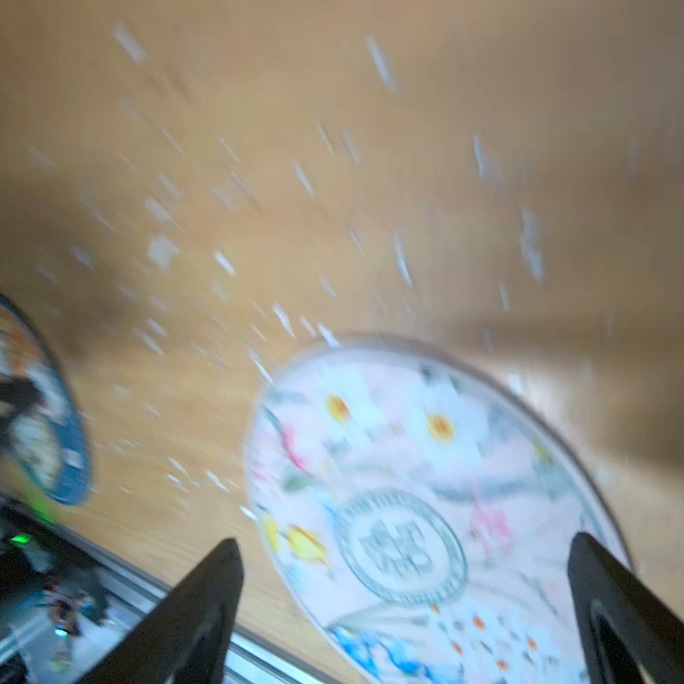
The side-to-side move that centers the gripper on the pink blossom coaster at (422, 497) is 0.011 metres right.
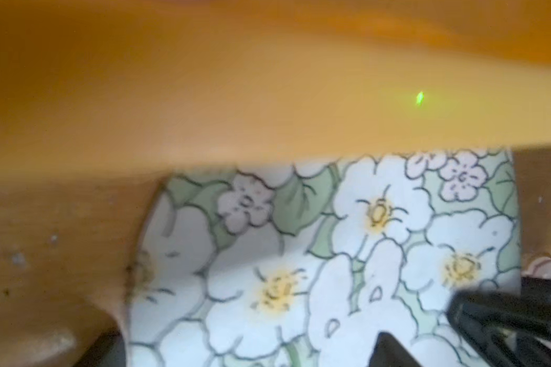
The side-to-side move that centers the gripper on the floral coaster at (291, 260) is 0.019 metres right.
